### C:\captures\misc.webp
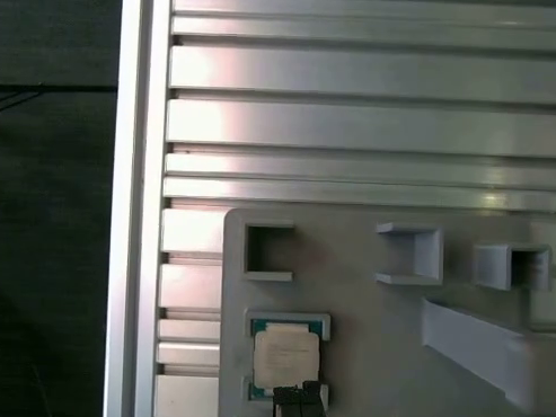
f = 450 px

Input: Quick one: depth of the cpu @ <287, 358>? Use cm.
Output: Estimated at 29.4 centimeters.
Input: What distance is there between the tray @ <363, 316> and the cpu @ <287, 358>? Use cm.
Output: roughly 6.2 centimeters
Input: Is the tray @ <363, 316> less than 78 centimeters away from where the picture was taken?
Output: Yep.
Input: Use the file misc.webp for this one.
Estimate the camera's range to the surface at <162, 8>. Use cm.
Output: Somewhere near 33.4 centimeters.
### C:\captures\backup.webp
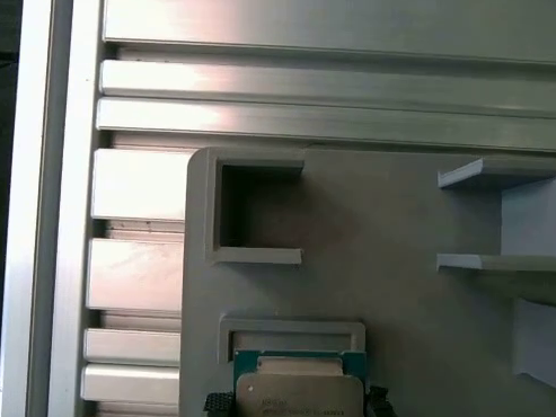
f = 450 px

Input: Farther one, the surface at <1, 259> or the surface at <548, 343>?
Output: The surface at <1, 259> is more distant.
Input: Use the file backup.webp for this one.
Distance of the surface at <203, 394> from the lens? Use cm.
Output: 18.4 centimeters from the camera.
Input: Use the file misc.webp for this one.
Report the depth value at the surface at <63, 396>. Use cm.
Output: 114.1 centimeters, roughly.
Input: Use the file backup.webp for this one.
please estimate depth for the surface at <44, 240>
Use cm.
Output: Its depth is about 19.8 centimeters.
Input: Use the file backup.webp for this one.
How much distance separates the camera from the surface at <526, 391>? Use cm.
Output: I'd say 18.8 centimeters.
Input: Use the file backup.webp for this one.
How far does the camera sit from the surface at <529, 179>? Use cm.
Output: I'd say 16.7 centimeters.
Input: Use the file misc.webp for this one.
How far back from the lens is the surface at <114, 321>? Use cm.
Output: It's about 31.6 centimeters away.
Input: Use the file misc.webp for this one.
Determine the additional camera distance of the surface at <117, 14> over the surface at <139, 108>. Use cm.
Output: 89.6 centimeters behind.
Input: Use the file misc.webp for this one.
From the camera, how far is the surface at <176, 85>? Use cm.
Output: 33.0 centimeters or so.
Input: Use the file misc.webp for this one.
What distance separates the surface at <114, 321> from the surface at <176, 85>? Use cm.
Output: Around 17.8 centimeters.
